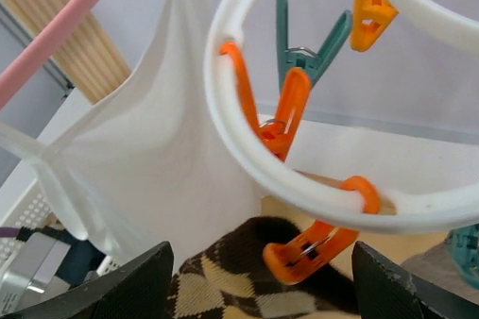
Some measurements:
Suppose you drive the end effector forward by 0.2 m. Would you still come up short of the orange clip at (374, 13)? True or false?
false
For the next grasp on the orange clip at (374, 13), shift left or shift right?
right
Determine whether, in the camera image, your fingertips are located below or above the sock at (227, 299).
above
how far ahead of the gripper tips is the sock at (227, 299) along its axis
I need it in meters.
around 0.016 m
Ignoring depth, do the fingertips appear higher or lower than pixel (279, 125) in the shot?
lower
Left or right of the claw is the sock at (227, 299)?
left
